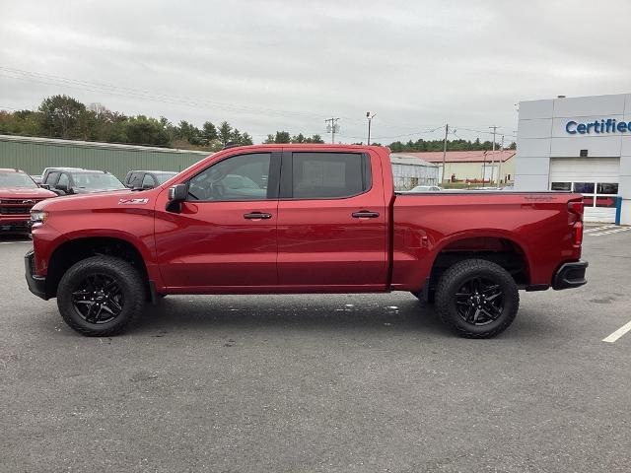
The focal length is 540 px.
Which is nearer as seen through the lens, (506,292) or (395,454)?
(395,454)

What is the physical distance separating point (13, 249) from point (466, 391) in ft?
35.4

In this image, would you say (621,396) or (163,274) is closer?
(621,396)

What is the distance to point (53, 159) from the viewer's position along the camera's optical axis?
33125mm

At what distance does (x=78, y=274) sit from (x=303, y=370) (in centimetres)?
244

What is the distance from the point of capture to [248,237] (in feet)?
17.4

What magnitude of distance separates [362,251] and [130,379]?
7.91 ft

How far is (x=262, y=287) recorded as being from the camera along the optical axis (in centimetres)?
546

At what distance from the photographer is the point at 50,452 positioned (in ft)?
10.4

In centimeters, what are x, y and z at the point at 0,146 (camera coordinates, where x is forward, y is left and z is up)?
(3069, 1777, 509)

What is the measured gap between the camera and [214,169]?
17.9 feet

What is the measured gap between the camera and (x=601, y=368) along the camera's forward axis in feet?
15.5

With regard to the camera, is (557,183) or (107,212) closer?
(107,212)

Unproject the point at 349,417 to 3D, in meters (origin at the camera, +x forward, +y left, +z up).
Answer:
(3.68, -0.23, -1.22)

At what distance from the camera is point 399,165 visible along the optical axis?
74.8m

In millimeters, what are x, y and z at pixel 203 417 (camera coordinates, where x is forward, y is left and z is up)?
(3648, 751, -1214)

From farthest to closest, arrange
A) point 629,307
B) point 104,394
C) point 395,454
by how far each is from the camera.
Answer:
1. point 629,307
2. point 104,394
3. point 395,454

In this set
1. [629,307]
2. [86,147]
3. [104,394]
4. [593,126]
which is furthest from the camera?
[86,147]

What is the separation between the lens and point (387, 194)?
5430 millimetres

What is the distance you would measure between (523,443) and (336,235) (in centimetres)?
260

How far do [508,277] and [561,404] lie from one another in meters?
1.69

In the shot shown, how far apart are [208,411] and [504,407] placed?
2.08m

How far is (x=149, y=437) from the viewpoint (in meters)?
3.37
